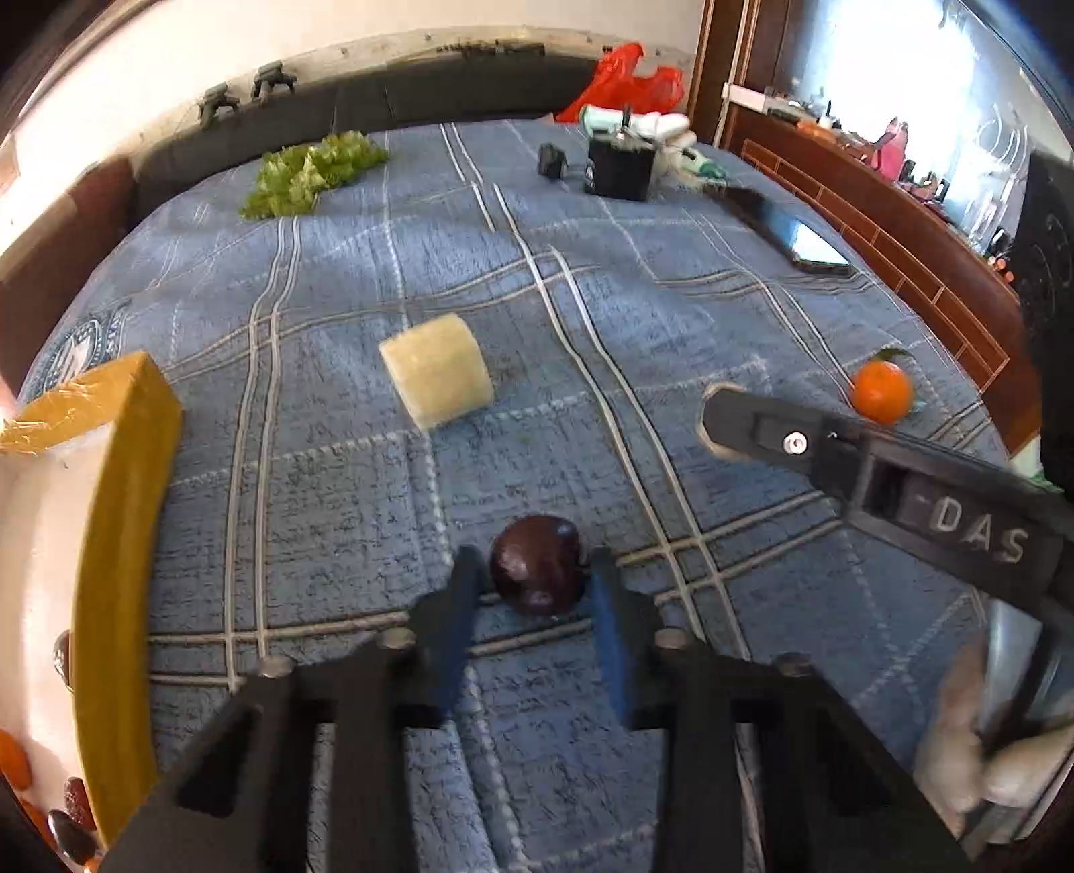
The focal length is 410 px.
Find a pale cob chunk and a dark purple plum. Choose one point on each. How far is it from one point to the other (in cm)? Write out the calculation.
Pale cob chunk: pixel (437, 371), depth ≈ 13.4 cm
Dark purple plum: pixel (535, 566), depth ≈ 10.7 cm
Difference in the image plane ≈ 6.6 cm
Depth difference = 13.4 - 10.7 = 2.7 cm
Straight-line distance = √(difference in the image plane² + depth difference²) = √(6.6² + 2.7²) = 7.1 cm
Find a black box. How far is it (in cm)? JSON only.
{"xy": [618, 168], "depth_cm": 26.4}
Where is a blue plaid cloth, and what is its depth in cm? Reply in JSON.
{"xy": [417, 510], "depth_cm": 13.5}
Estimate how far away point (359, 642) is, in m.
0.108
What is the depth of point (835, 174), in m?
0.602
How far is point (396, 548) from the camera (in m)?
0.127
